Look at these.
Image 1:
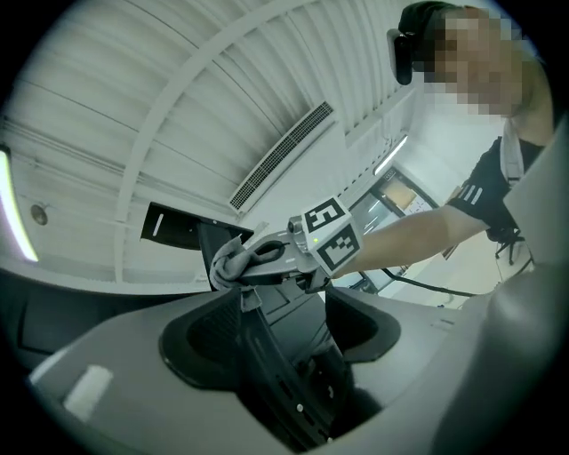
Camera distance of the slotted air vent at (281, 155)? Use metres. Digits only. 1.16
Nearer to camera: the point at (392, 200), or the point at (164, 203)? point at (164, 203)
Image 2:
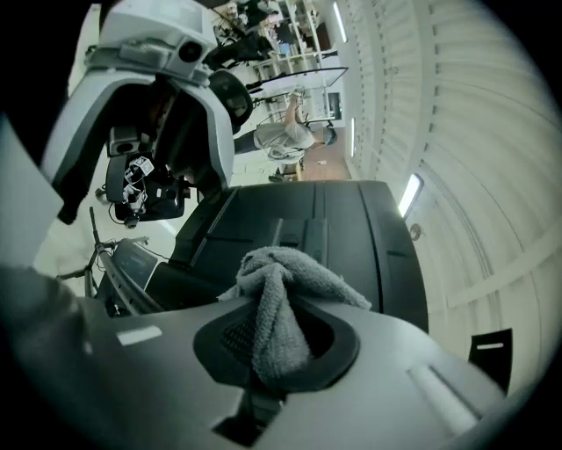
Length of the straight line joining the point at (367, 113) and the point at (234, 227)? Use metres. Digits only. 4.39
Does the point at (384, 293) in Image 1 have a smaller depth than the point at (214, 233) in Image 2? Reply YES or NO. NO
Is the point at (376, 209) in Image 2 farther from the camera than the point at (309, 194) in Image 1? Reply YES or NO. NO
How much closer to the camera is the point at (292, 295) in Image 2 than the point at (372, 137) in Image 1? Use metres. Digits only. 2.00
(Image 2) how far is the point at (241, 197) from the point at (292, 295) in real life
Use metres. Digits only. 0.45
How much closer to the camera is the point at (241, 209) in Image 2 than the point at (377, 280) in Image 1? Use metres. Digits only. 2.36
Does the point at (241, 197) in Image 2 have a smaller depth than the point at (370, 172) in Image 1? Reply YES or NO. YES
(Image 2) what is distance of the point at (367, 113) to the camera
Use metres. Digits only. 2.56
